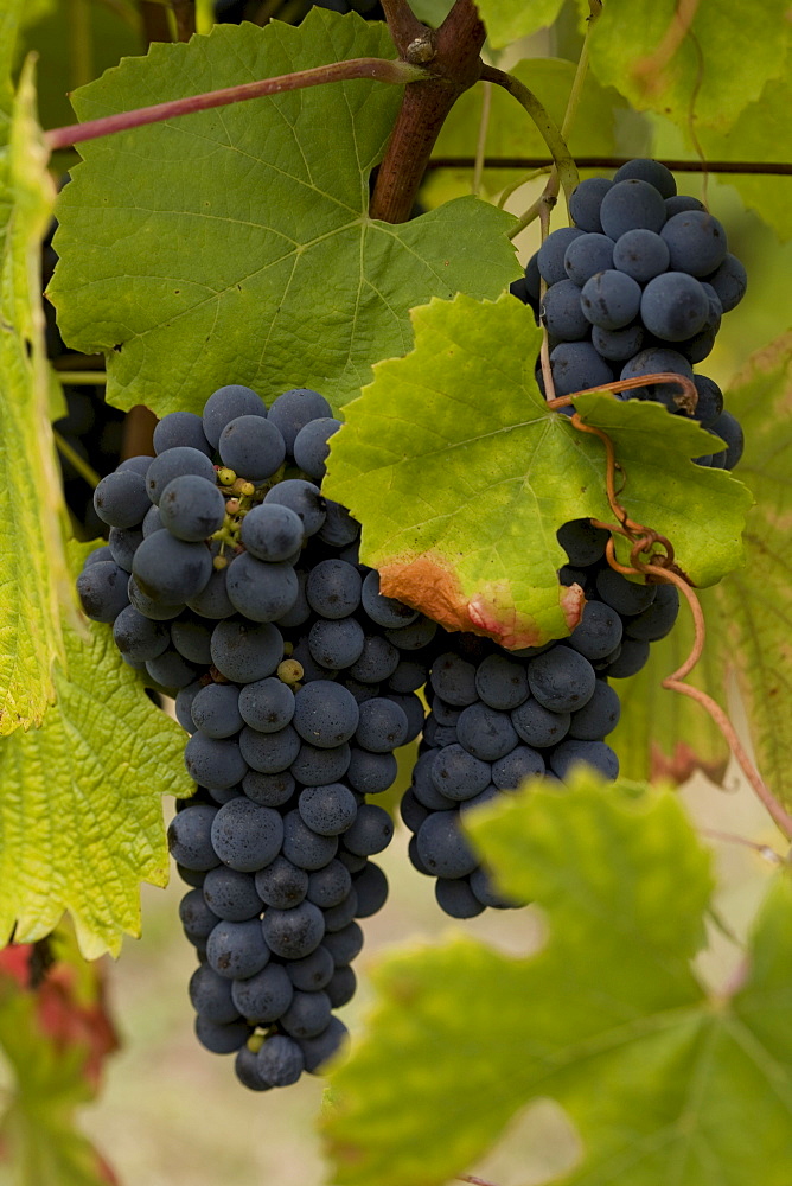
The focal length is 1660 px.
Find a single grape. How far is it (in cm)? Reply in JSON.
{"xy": [171, 567], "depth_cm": 31.8}
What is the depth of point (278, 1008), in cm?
36.0
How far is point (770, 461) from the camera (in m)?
0.410
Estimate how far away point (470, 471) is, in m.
0.335
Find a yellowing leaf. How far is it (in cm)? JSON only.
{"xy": [511, 477], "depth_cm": 33.7}
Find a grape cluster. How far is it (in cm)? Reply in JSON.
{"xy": [262, 708], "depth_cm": 33.7}
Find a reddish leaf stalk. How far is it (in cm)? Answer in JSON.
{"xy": [232, 97], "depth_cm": 32.1}
